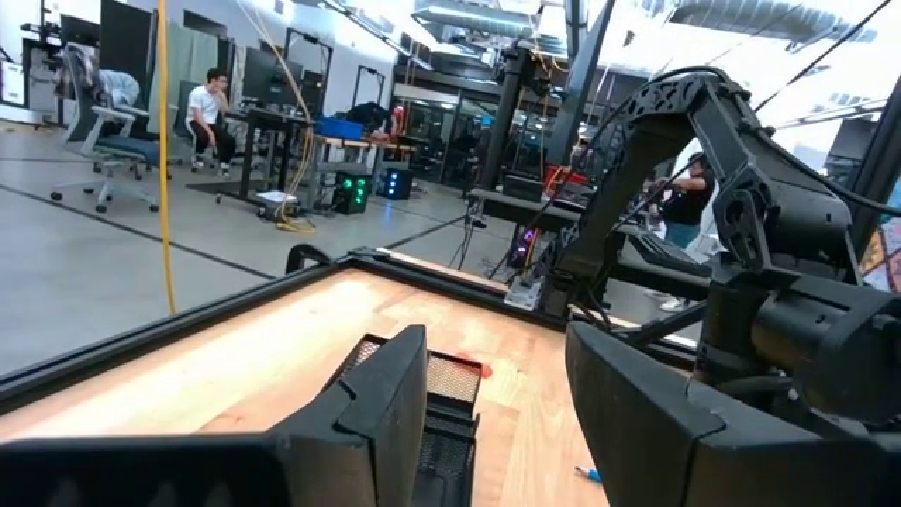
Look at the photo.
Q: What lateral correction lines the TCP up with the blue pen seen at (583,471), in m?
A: My estimate is 0.105 m right.
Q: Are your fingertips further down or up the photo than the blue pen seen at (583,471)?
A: The fingertips are further up in the photo.
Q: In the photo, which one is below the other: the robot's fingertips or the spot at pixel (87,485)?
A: The spot at pixel (87,485) appears below the robot's fingertips in the photo.
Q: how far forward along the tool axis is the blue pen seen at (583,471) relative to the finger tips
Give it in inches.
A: The blue pen seen at (583,471) is 8.7 in ahead.
